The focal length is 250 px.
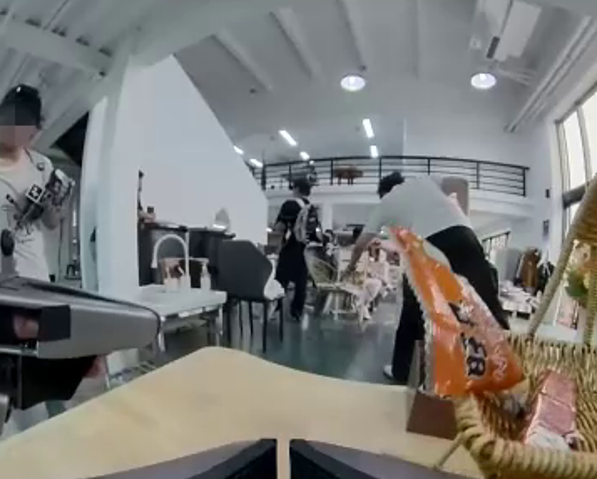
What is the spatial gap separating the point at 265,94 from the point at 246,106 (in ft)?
1.689

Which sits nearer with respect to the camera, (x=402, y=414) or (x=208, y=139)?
(x=402, y=414)

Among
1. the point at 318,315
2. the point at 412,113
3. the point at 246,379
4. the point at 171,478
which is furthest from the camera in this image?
the point at 412,113

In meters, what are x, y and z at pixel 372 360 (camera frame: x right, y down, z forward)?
(0.567, 0.879, 1.701)

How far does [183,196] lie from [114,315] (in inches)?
125.00

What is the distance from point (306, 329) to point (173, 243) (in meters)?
1.551

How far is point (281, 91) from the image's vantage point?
18.480ft

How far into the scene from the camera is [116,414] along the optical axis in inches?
11.25

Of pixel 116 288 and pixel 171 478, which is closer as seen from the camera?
pixel 171 478

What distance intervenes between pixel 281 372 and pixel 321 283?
5.726ft

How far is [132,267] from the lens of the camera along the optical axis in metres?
1.710

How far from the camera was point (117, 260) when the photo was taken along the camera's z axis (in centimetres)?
158.9

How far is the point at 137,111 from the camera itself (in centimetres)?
184.6

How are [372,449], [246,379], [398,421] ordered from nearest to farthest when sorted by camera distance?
[372,449] → [398,421] → [246,379]

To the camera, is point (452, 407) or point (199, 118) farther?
point (199, 118)

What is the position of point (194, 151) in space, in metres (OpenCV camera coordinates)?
(-1.314, -1.190, 3.234)

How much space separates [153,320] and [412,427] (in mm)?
399

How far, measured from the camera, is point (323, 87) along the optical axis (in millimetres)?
5515

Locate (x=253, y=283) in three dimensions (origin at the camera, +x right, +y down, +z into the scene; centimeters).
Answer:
(-29.9, 28.5, 163.7)

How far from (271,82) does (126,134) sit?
461.5 centimetres

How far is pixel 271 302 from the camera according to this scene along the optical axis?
1.714m

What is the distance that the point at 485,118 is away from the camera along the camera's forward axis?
5018mm

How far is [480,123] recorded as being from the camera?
199.45 inches
